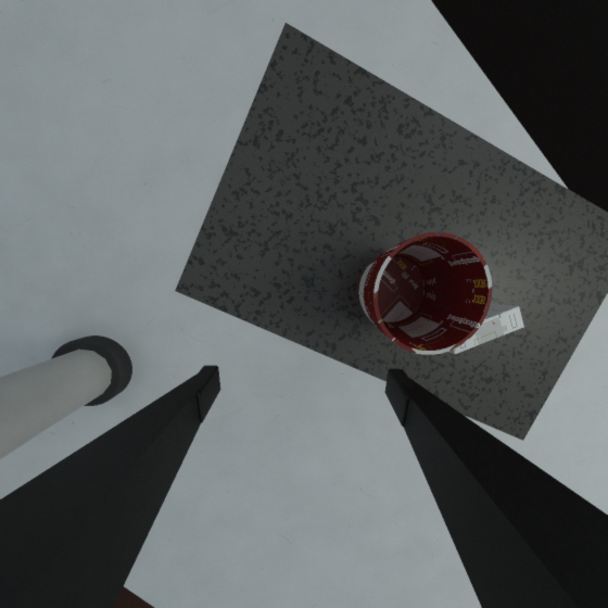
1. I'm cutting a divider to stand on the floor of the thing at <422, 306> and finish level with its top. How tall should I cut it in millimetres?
94 mm
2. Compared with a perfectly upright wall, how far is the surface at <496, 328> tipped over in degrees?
90°
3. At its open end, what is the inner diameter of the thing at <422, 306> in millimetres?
116 mm
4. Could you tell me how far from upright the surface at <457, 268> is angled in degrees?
6°
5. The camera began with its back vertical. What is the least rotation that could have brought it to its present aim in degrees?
82°
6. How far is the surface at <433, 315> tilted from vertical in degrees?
9°
